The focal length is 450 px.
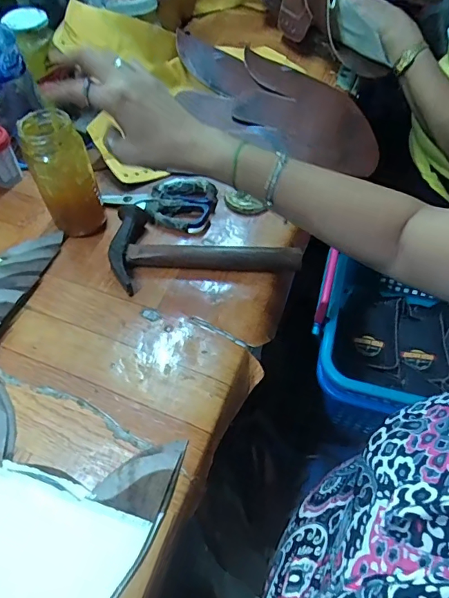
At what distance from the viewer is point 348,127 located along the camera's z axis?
0.674m

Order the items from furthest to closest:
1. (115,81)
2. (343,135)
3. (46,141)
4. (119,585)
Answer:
(343,135) → (46,141) → (115,81) → (119,585)

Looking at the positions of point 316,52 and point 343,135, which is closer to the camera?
point 343,135

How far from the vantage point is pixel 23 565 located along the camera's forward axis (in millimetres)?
347

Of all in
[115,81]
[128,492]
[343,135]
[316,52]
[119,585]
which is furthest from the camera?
[316,52]

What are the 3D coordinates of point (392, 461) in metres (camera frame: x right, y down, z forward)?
(0.104, 0.101, 0.282)

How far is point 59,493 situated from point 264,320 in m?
0.253

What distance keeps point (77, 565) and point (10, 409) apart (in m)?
0.154

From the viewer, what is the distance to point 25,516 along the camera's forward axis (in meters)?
0.365

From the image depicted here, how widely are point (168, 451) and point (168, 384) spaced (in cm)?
6.7

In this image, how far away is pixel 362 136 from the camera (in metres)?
0.672

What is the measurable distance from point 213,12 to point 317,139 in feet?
1.610

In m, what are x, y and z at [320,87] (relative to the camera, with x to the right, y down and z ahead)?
(0.159, -0.352, 0.755)

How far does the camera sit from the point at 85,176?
1.655 ft

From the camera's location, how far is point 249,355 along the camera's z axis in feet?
1.526

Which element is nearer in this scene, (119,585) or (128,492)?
(119,585)

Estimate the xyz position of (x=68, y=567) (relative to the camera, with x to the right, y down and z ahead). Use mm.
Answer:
(-119, 205, 346)

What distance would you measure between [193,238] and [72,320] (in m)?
0.170

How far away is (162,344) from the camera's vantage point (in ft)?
1.516

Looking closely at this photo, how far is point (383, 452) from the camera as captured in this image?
294mm

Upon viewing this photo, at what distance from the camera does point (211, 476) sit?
0.600 metres

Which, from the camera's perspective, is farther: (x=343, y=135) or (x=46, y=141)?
(x=343, y=135)

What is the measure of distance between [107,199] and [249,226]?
192 millimetres
